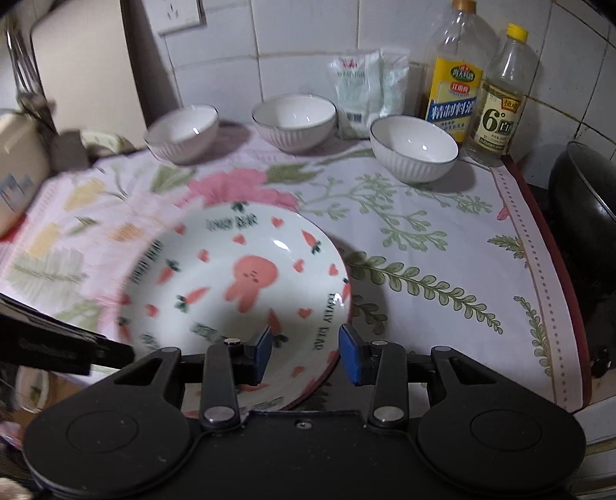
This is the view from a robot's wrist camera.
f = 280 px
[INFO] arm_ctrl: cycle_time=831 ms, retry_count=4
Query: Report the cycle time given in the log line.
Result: The cycle time is 831 ms.
Query: Can you tell if the table near column 547, row 246 is more than 0.2 m away from the camera?
Result: yes
Query: From the camera, how far is the point at column 497, row 346?
Result: 0.226 m
Query: The bag near column 366, row 92: less than 0.2 m from camera?
Result: no
Query: whats closer to the camera the point at column 184, row 146 or the point at column 412, row 360
Result: the point at column 412, row 360
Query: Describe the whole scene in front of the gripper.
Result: A table with a floral cloth stands against a tiled wall, with a plate decorated with a rabbit, carrots and hearts near the front. Three white bowls sit farther back, along with white packets and two bottles. A dark pan is partly visible at the right edge.
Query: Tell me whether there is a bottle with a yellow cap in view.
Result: Yes, a bottle with a yellow cap stands near the tiled wall.
